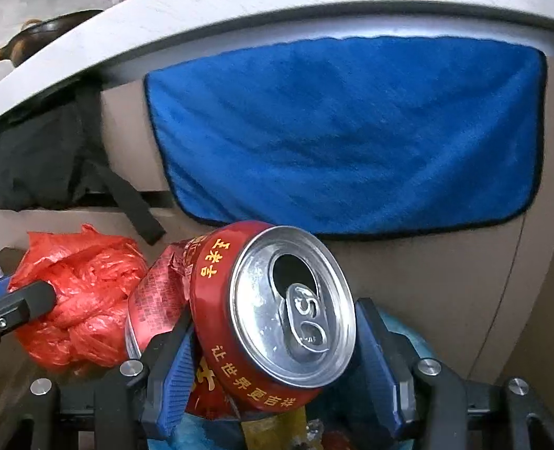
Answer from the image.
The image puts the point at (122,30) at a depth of 241 mm.
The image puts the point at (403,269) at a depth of 300 mm.
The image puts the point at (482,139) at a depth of 210 mm.
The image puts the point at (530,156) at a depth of 202 mm.
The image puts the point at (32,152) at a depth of 384 mm.
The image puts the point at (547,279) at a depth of 245 mm.
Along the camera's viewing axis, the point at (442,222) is 255 mm out.
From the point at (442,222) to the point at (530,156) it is 101 mm.
